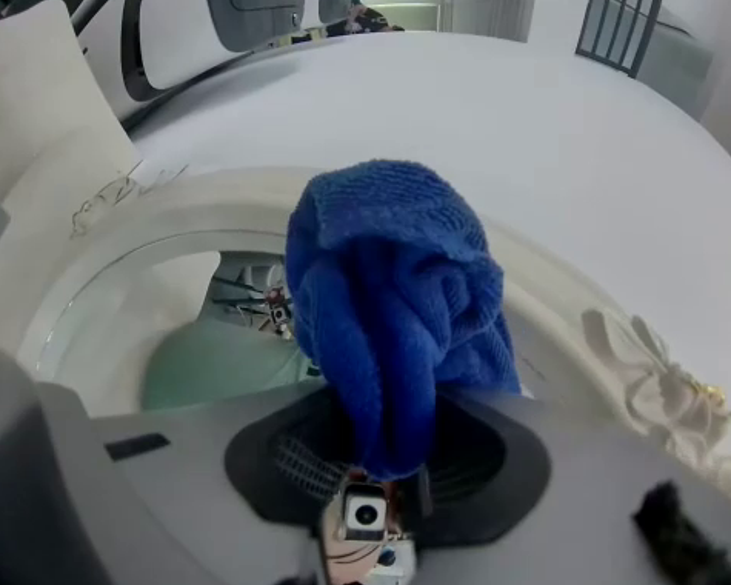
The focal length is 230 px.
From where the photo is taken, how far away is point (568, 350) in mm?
81

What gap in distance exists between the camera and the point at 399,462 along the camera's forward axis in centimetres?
8.8

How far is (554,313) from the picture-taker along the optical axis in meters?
0.087

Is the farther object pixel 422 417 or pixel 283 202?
pixel 283 202

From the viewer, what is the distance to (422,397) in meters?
0.081

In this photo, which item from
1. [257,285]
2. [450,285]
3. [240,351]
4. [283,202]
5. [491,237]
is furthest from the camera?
[257,285]

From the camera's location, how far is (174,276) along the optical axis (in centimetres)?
55.5

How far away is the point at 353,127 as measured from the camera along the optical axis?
0.261 metres

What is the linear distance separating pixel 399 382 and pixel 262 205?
147 mm

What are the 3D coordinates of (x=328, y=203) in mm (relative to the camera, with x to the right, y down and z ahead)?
(-14, -32, 82)

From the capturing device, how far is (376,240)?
79mm

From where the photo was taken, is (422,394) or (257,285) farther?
(257,285)

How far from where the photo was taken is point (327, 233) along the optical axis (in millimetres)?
81

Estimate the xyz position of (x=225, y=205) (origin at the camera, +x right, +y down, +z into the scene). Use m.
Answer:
(-0.112, -0.065, 0.163)

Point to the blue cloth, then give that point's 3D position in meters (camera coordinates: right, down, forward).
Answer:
(394, 297), at (0.010, 0.002, 0.082)

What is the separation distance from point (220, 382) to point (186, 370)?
10.5cm

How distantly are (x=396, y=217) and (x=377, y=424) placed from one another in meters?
0.076

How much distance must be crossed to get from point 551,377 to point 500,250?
0.069 m
